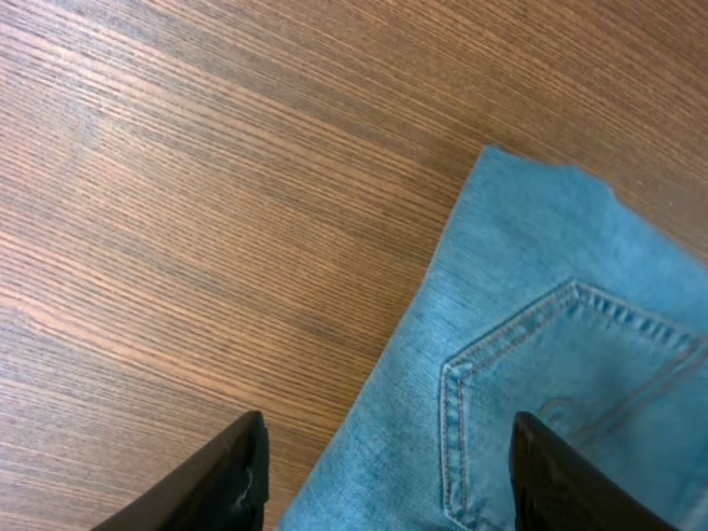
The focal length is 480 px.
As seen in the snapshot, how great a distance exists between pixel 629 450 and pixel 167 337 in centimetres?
25.8

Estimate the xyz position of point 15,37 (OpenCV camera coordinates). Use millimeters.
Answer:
(-131, -89, 197)

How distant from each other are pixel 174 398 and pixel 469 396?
14.5 cm

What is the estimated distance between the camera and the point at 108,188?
0.211 metres

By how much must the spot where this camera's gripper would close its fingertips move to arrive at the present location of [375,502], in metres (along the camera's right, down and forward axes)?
(0.004, 0.091, 0.157)

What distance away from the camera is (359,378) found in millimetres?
240

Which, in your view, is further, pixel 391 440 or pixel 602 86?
pixel 391 440

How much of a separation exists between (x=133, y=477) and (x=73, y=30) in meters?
0.201

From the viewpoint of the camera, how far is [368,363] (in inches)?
9.41

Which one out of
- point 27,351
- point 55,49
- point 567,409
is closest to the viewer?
point 55,49

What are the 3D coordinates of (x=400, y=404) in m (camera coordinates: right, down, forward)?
(0.024, 0.071, 0.243)

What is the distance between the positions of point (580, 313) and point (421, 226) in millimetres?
99

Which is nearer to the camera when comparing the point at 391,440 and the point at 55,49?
the point at 55,49

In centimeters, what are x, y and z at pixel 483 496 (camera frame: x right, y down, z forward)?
(7.0, 12.5, 25.2)

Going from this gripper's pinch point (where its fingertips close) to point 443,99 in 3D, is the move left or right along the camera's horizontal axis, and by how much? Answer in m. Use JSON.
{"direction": "right", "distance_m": 0.034}

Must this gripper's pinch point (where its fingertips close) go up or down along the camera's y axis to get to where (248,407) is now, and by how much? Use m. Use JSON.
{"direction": "down", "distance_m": 0.036}

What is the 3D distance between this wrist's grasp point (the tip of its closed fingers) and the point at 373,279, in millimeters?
138

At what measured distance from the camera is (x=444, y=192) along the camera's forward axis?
0.734ft

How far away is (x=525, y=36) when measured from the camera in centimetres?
21.1

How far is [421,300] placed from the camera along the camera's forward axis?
0.769 ft

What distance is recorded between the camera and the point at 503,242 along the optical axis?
0.232 metres

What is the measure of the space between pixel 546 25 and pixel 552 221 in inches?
3.57

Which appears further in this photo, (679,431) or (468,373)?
(679,431)

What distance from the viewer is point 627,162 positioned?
228mm

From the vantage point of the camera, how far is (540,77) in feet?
0.707

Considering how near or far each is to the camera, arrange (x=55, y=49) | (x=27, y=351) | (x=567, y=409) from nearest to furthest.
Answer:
(x=55, y=49)
(x=27, y=351)
(x=567, y=409)

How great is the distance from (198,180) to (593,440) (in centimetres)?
24.8
